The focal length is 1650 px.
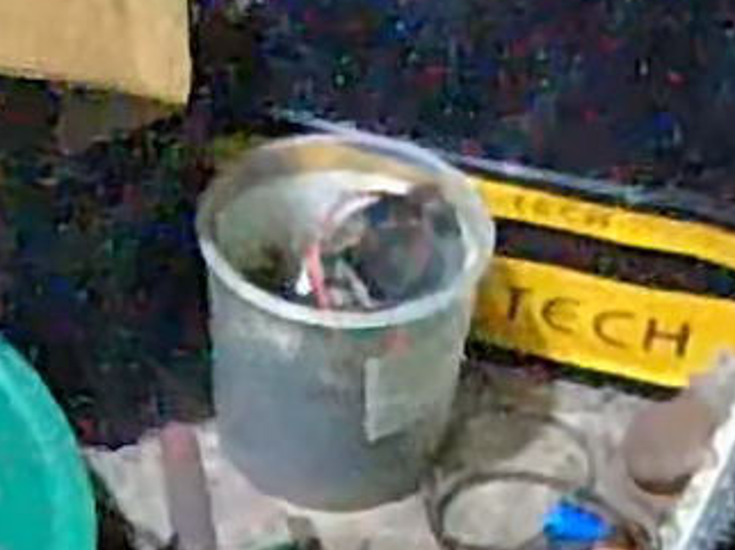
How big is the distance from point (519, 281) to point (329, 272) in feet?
0.545

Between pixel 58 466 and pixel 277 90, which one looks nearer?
pixel 58 466

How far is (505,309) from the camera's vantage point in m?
1.068

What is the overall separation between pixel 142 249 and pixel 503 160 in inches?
8.80

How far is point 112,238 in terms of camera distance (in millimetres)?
974

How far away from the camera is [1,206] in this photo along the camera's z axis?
3.126 ft

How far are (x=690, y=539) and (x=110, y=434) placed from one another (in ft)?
1.142

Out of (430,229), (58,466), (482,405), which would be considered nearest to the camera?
(58,466)

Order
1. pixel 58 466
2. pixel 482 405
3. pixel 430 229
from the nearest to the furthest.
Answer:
pixel 58 466 → pixel 430 229 → pixel 482 405

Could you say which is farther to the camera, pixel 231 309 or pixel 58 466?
pixel 231 309

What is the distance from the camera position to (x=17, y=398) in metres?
0.894

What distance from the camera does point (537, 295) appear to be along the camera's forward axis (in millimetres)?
1061

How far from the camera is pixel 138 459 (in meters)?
1.024

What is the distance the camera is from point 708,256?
1003 millimetres

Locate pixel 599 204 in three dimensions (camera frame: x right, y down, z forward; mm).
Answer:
(139, -43, 1004)

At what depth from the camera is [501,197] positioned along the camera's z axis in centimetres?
101.6

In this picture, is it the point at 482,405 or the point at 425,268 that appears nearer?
the point at 425,268

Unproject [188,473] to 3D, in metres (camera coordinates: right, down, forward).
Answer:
(-0.111, 0.123, 1.017)

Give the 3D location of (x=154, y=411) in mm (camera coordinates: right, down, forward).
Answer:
(-131, 84, 1006)

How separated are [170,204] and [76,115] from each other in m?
0.077

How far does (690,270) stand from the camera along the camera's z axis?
102.5 centimetres

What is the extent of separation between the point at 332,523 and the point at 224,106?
0.841ft

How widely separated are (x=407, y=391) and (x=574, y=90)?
0.666 ft
